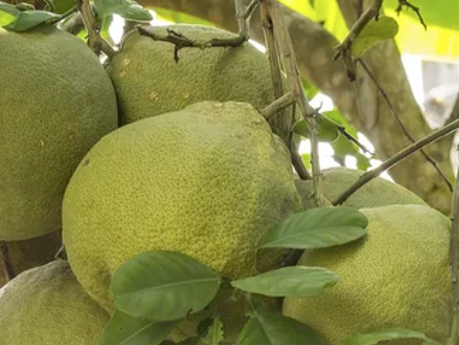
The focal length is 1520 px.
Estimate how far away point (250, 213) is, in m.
1.086
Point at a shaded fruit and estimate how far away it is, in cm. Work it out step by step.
Position in the image: (179, 193)
Endpoints: (63, 230), (286, 159)
Size in the image = sqrt((286 - 63)^2 + (230 - 159)^2) = 234 px
Real size ≈ 16.9 cm
Distance from the camera = focal length * real size / size in the image = 1520 * 16.9 / 234 = 109.8 cm
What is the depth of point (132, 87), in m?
1.245
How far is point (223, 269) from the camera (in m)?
1.075
